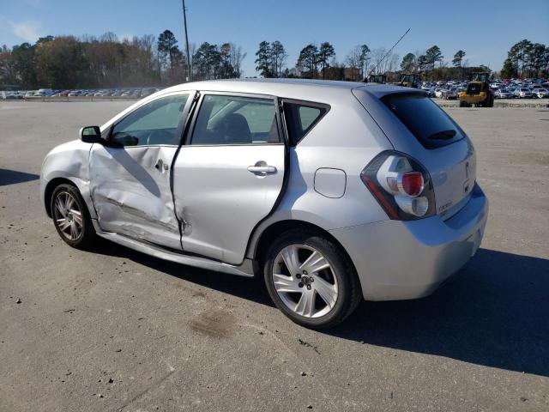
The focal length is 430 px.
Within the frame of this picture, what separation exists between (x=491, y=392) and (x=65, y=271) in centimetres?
373

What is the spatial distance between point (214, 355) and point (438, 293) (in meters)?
2.00

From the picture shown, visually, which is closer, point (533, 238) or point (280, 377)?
point (280, 377)

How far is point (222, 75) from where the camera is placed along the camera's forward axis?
260 feet

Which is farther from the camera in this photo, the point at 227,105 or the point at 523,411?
the point at 227,105

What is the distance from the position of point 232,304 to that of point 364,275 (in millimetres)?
1260

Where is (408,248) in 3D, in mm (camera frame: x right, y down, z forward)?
(836, 264, 2668)

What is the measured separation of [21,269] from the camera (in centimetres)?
425

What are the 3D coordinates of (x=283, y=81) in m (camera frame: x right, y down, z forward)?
(0.07, -1.01, 3.47)

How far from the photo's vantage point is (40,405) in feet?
8.00

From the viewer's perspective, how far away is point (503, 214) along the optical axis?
5.90 meters

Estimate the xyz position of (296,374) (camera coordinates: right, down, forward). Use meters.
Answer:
(0.14, 1.05, 2.68)

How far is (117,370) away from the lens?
2.73 metres

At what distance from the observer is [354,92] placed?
3.03 metres

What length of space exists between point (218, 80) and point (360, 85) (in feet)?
4.03

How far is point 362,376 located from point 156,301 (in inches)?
71.6

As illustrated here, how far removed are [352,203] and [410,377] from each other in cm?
113

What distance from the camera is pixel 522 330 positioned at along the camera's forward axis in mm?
3100

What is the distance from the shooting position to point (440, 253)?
2729 millimetres

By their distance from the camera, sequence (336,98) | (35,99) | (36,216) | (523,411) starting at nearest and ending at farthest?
(523,411), (336,98), (36,216), (35,99)

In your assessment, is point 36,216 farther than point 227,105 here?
Yes

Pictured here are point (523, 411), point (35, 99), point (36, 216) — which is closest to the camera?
point (523, 411)

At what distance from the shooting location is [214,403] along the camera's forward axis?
2.44 metres
